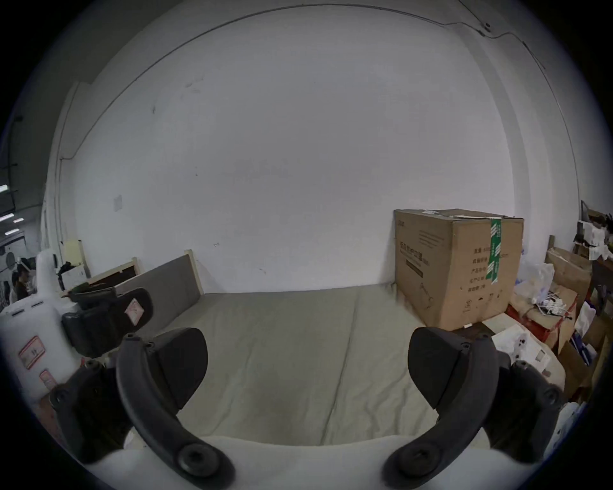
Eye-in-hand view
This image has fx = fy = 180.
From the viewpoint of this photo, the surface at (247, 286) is 1296 mm away.
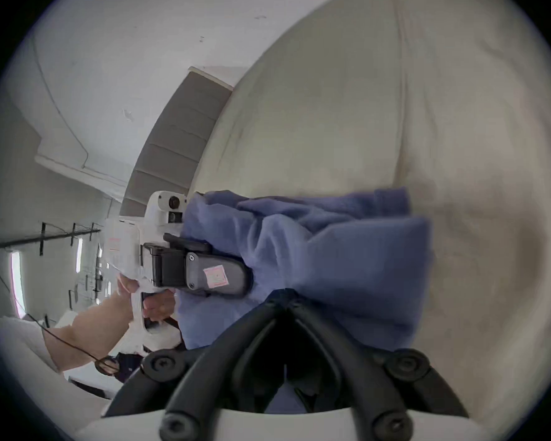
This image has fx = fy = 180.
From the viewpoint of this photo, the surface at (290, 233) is 121 mm away.
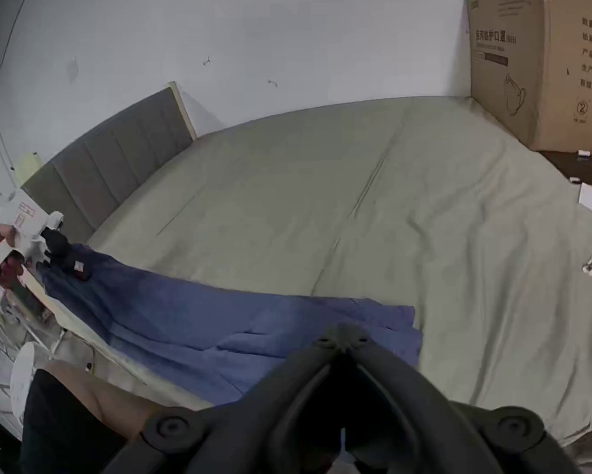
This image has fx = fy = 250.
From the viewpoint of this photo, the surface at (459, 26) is 612 mm away.
